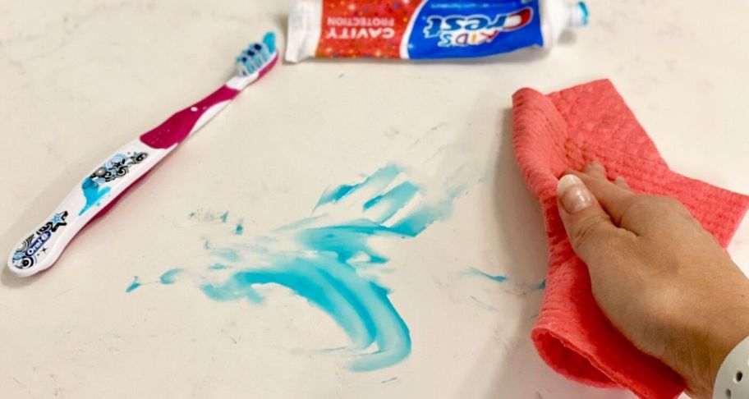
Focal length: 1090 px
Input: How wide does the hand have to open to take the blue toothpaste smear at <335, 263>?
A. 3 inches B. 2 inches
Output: A
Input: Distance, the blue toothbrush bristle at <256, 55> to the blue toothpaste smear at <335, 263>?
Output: 5 inches
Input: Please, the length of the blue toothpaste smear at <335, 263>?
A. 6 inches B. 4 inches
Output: A
